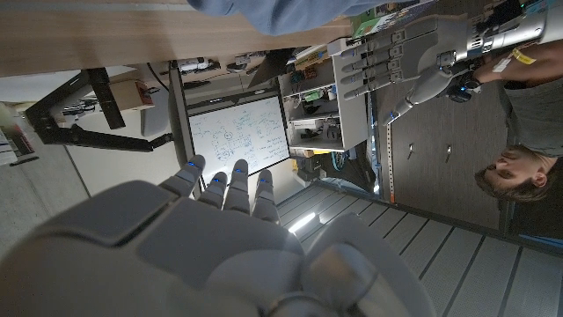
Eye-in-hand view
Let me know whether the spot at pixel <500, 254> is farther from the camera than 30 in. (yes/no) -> yes
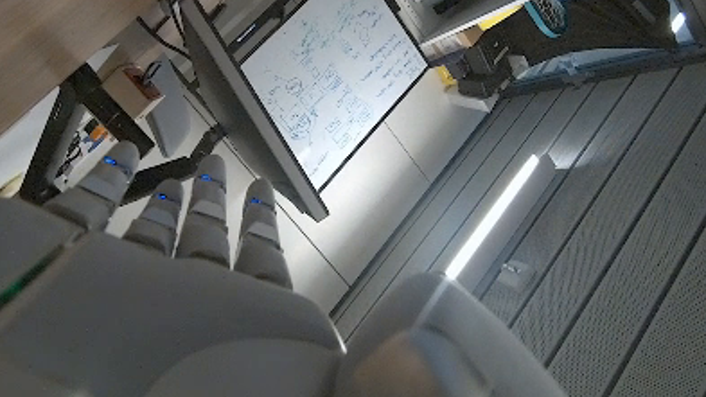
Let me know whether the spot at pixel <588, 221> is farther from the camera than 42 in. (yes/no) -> yes
